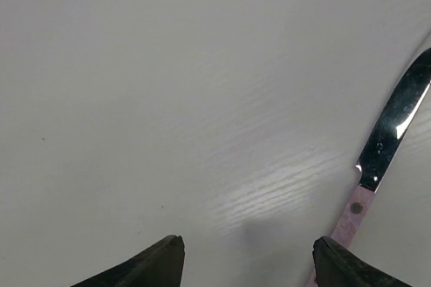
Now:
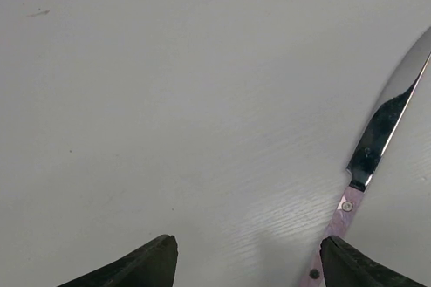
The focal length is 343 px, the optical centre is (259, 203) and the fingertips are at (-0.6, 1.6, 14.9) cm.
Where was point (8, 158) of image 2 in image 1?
out of view
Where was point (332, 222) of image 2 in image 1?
[340, 225]
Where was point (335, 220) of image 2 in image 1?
[343, 222]
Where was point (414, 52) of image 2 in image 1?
out of view
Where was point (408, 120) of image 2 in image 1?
[425, 112]
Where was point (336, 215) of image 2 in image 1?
[344, 217]
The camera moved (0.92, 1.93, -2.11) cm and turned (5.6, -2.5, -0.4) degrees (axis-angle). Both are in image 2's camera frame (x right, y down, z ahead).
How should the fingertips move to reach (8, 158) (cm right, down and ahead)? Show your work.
Match in image 1: out of view, so can't triangulate
Estimated depth ≈ 28.1 cm
Right of the camera ≈ -20.9 cm
Down from the camera ≈ -3.8 cm
From the fingertips = (right, down, depth) - fingertips = (-20.9, -3.8, 28.1) - (-0.6, 1.6, 14.9) = (-20.3, -5.4, 13.2) cm
Would closing now pinch that exact spot? no
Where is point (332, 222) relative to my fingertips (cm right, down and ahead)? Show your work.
Match in image 1: (340, 225)
Lens distortion: small
Corrected for the turn = (340, 225) rotated by (-5.6, 2.5, 0.4) degrees = (357, 260)
Disparity in y = 260 - 222 = 38 px
Pixels from centre = 260 - 203 = 57 px
Depth = (focal length × move down - pixels from centre × move ahead) / disparity = (343 × 1.93 - 57 × (-2.11)) / 38 = (661.99 - (-120.27)) / 38 = 782.26 / 38 = 20.6 cm
Right of the camera = (x - centre x) × depth / focal length = (332 - 259) × 20.6 / 343 = 4.4 cm
Down from the camera = (y - centre y) × depth / focal length = (222 - 203) × 20.6 / 343 = 1.1 cm
From the fingertips = (right, down, depth) - fingertips = (4.4, 1.1, 20.6) - (-0.6, 1.6, 14.9) = (5.0, -0.5, 5.7) cm
Would closing now pinch that exact spot? no
